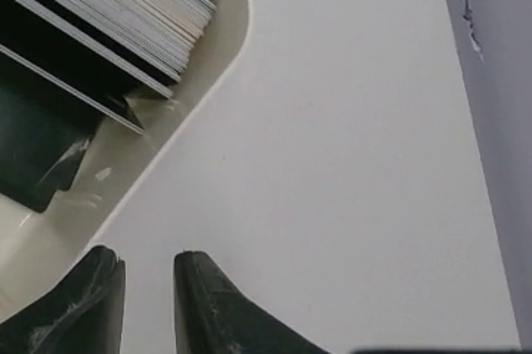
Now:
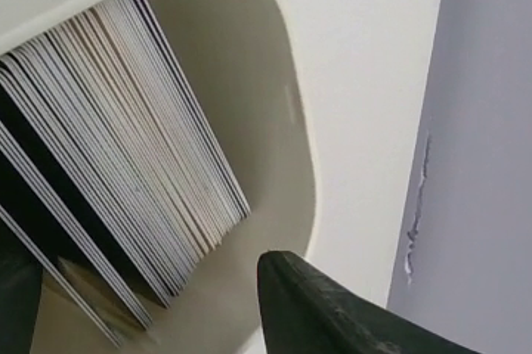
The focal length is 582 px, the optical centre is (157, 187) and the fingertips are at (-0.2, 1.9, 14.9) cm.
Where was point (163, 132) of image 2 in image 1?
out of view
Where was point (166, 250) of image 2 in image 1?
[163, 46]
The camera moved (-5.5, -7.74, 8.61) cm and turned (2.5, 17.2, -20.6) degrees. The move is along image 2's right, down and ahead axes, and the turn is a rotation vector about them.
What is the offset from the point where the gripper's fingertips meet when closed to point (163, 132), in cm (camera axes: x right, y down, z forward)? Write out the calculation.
Same point in image 1: out of view, so can't triangulate
Depth ≈ 15.2 cm
Right of the camera = (x − centre x) × depth / focal length = (163 − 157) × 15.2 / 582 = 0.2 cm
Down from the camera = (y − centre y) × depth / focal length = (132 − 187) × 15.2 / 582 = -1.4 cm
From the fingertips = (right, down, depth) − fingertips = (0.2, -1.4, 15.2) − (-0.2, 1.9, 14.9) = (0.4, -3.3, 0.3) cm
Would closing now pinch that exact spot? no
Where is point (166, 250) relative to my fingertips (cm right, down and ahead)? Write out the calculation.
Same point in image 1: (163, 46)
Lens distortion: small
Without the rotation = (163, 46) rotated by (-2.5, -17.2, 20.6) degrees = (35, 48)
Disparity in y = 48 − 250 = -202 px
Pixels from centre = 48 − 187 = -139 px
Depth = (focal length × move down − pixels from centre × move ahead) / disparity = (582 × (-7.74) − (-139) × 8.61) / (-202) = (-4504.68 − (-1196.79)) / (-202) = -3307.89 / (-202) = 16.4 cm
Right of the camera = (x − centre x) × depth / focal length = (166 − 157) × 16.4 / 582 = 0.3 cm
Down from the camera = (y − centre y) × depth / focal length = (250 − 187) × 16.4 / 582 = 1.8 cm
From the fingertips = (right, down, depth) − fingertips = (0.3, 1.8, 16.4) − (-0.2, 1.9, 14.9) = (0.5, -0.1, 1.5) cm
Would closing now pinch that exact spot? maybe
